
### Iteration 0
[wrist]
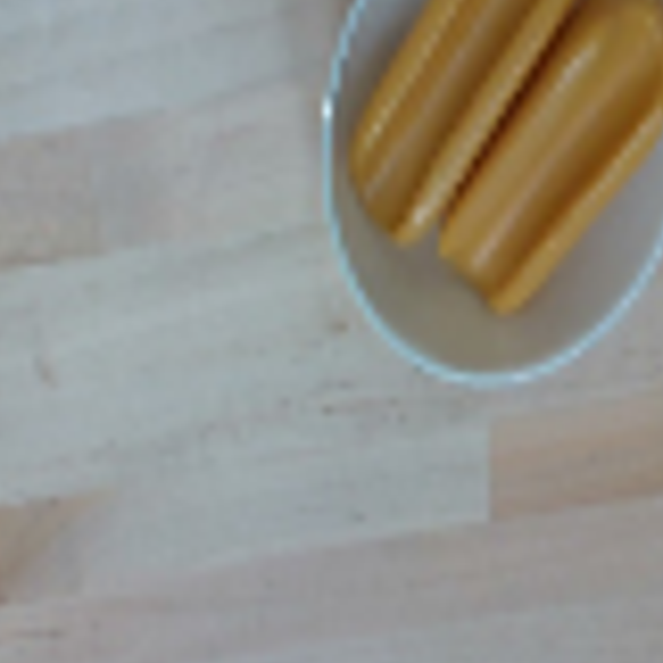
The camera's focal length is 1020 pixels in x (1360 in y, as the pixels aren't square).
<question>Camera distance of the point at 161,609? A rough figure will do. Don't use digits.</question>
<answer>Thirty-nine centimetres</answer>
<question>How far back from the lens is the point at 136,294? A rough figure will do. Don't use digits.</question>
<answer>Thirty-four centimetres</answer>
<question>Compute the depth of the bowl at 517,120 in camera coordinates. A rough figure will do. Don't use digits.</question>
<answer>Thirty centimetres</answer>

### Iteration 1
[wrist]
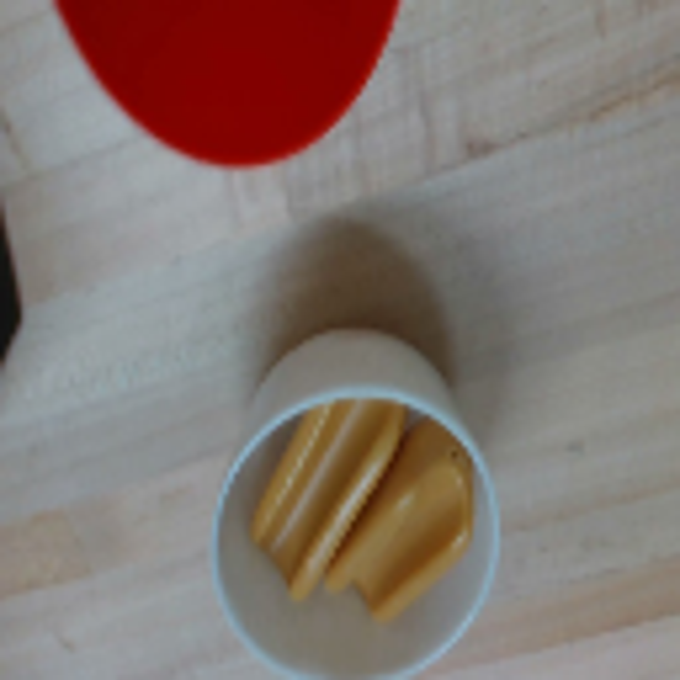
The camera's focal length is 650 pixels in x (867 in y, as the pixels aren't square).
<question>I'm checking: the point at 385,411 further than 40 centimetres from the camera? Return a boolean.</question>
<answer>False</answer>
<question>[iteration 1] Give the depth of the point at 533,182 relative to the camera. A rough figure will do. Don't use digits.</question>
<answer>Twenty-three centimetres</answer>

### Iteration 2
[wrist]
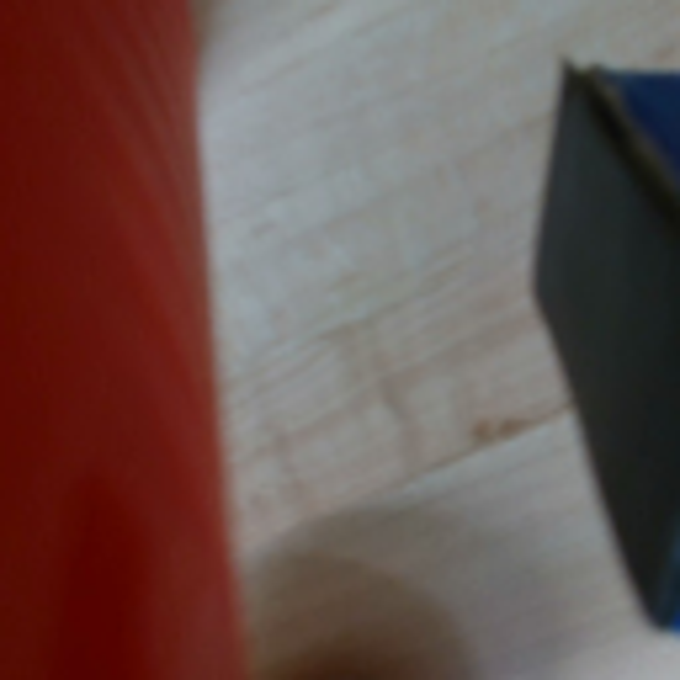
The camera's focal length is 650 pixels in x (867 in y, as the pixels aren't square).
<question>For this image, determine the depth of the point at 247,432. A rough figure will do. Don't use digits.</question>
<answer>Thirteen centimetres</answer>
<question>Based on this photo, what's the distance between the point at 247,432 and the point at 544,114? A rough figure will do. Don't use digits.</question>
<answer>Seven centimetres</answer>
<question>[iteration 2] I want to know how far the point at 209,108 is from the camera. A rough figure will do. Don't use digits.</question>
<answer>Ten centimetres</answer>
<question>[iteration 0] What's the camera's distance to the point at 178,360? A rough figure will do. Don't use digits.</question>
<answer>Thirty-five centimetres</answer>
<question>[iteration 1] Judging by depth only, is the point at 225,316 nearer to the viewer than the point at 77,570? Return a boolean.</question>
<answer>True</answer>
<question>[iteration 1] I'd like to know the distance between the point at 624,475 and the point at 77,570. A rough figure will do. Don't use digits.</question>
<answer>Twenty-four centimetres</answer>
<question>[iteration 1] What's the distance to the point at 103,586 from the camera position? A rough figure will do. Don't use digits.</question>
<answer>Thirty centimetres</answer>
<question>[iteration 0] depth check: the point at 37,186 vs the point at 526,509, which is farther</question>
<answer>The point at 526,509</answer>
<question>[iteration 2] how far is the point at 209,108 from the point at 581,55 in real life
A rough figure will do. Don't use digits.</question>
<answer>Six centimetres</answer>
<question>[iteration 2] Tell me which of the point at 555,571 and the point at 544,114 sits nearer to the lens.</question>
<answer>The point at 544,114</answer>
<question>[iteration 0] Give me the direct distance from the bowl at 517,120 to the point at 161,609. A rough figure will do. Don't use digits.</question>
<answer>Nineteen centimetres</answer>
